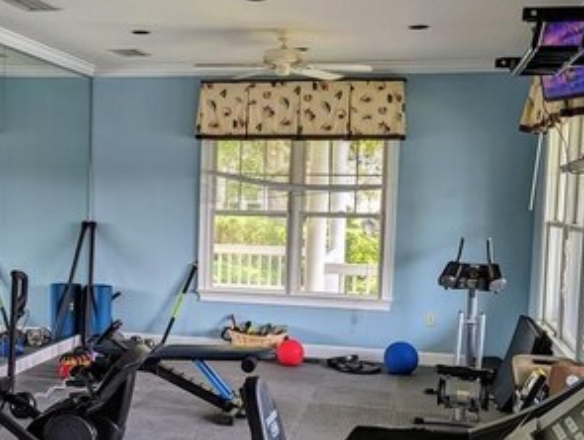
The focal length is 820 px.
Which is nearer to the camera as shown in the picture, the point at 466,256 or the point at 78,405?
the point at 78,405

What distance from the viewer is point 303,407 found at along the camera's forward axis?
5857 mm

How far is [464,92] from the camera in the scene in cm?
741

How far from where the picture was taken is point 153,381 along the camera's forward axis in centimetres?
633

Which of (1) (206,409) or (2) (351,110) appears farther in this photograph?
(2) (351,110)

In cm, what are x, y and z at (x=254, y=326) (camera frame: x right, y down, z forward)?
(-35, 99, 763)

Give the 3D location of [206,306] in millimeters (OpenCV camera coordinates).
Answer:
(-818, 826, 7811)

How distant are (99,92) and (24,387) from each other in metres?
3.13

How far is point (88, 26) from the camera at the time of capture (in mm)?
5895

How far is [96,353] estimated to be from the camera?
15.8 ft

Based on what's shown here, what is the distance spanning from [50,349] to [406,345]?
3123 mm

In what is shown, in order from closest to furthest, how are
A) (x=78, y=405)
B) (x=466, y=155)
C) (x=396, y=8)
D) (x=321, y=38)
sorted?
(x=78, y=405) < (x=396, y=8) < (x=321, y=38) < (x=466, y=155)

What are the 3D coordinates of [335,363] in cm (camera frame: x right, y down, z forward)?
(37, 126, 724)

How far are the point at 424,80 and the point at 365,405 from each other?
9.85 ft

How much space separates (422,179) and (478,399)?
226 centimetres

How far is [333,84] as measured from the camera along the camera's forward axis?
7457 mm

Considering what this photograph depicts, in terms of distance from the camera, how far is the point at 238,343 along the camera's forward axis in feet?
24.5

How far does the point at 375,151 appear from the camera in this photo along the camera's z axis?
24.9 feet

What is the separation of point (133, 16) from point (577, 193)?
3152 millimetres

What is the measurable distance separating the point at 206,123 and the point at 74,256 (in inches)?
69.1

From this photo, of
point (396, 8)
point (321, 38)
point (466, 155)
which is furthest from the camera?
point (466, 155)

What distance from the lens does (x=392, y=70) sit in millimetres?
7450
